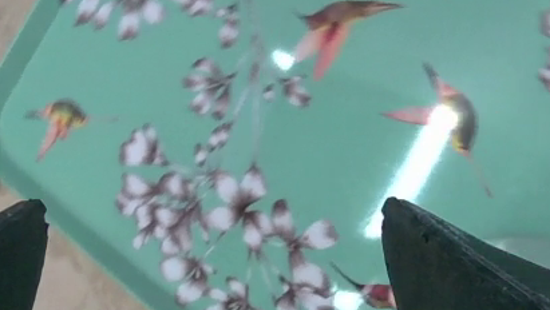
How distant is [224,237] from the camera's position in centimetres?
37.1

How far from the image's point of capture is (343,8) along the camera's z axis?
36.9 cm

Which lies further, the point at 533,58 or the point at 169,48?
the point at 169,48

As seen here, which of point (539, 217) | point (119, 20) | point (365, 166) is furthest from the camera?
point (119, 20)

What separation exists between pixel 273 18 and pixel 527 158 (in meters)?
0.173

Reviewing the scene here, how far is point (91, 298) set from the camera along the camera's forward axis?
1.303ft

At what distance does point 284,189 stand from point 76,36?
20.0 centimetres

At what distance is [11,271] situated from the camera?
118 mm

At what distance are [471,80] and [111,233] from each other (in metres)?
0.250

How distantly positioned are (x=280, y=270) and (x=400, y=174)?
0.092 metres

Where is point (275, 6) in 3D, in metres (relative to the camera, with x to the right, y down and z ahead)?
(-0.001, -0.098, 0.382)

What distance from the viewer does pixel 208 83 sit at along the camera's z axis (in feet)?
1.275

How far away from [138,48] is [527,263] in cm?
34.7

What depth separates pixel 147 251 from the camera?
0.385 meters

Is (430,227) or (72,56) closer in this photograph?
(430,227)

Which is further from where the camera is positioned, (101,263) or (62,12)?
(62,12)

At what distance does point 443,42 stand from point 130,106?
21.0 cm

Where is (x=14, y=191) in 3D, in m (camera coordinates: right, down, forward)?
(-0.201, 0.028, 0.428)

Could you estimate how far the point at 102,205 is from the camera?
400 mm

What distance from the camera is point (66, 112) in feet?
1.376

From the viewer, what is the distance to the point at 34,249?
0.134m

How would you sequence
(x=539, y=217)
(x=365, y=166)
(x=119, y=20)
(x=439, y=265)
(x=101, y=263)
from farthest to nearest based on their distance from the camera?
1. (x=119, y=20)
2. (x=101, y=263)
3. (x=365, y=166)
4. (x=539, y=217)
5. (x=439, y=265)

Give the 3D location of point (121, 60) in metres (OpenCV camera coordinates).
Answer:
(-0.112, -0.068, 0.411)
